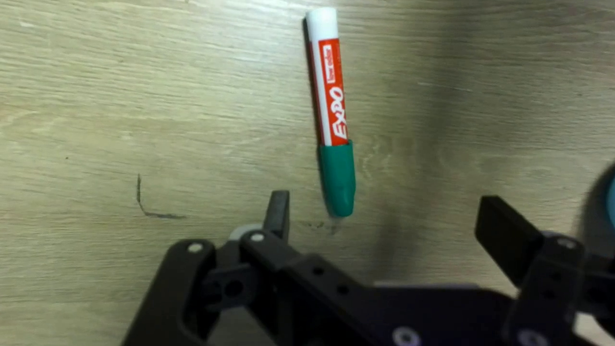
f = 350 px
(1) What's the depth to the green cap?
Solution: 22.6 cm
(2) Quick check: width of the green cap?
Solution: 2.1 cm
